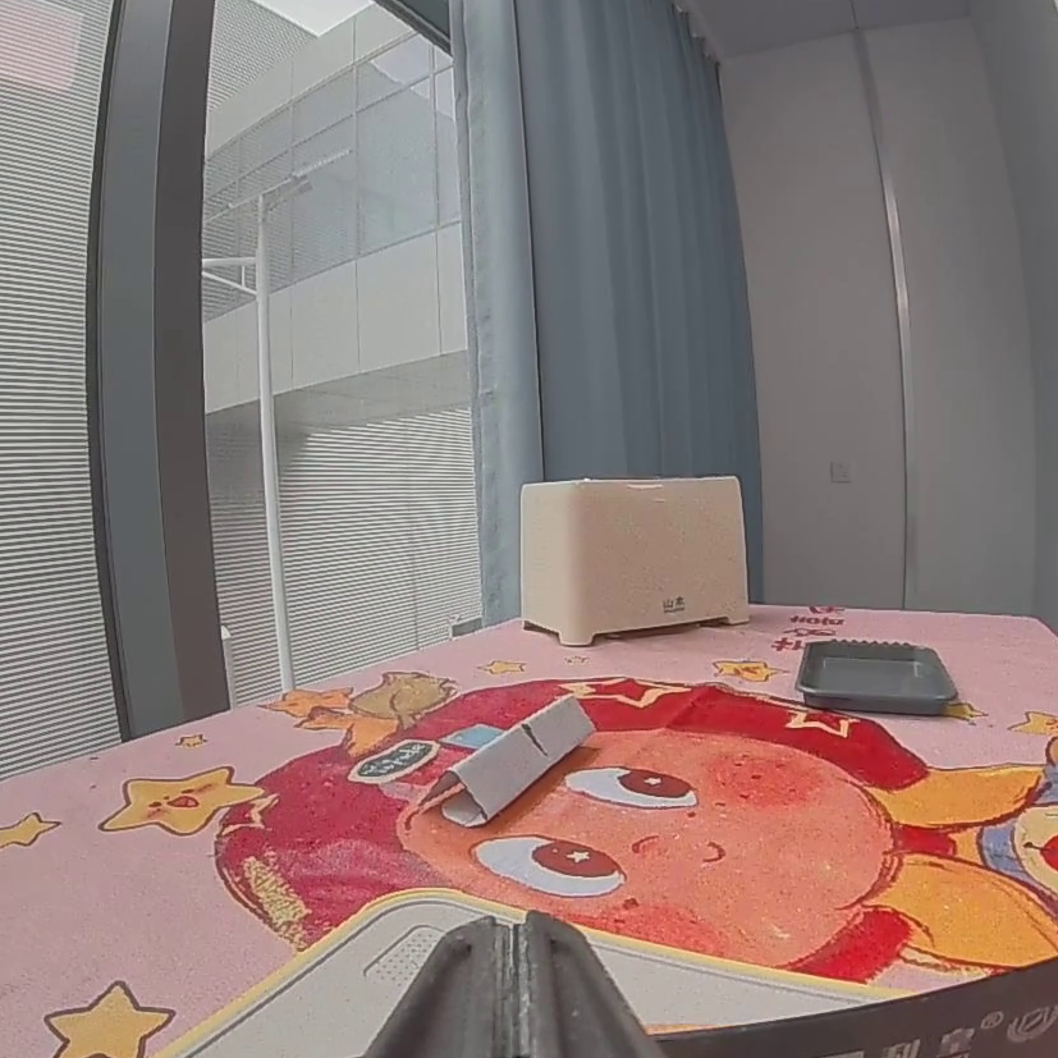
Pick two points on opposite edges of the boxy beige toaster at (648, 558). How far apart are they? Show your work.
Real size ≈ 24.5 cm
Endpoints: (521, 565), (744, 554)
Size in the image = √((744 − 521)² + (565 − 554)²) = 223 px
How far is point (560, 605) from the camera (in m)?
0.65
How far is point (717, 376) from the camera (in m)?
2.12
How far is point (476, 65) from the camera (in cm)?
102.4
